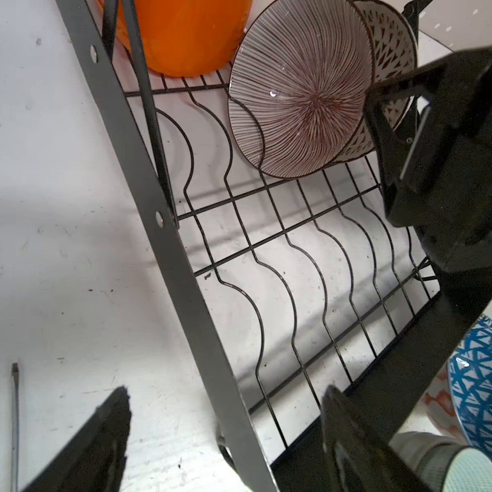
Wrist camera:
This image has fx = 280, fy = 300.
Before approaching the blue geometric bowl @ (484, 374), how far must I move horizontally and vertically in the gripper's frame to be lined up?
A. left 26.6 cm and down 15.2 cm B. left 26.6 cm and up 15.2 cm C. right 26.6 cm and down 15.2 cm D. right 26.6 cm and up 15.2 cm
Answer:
C
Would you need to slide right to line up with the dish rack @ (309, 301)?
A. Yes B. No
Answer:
A
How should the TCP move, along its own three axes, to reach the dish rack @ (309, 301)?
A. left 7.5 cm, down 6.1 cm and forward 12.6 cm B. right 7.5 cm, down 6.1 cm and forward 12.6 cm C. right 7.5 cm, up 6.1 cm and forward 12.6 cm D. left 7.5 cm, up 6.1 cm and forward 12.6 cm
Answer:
B
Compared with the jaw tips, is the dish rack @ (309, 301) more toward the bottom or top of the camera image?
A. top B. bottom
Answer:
A
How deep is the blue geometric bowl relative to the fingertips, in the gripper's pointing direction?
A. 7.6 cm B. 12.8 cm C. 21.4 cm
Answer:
B
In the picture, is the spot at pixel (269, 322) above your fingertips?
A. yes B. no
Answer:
A
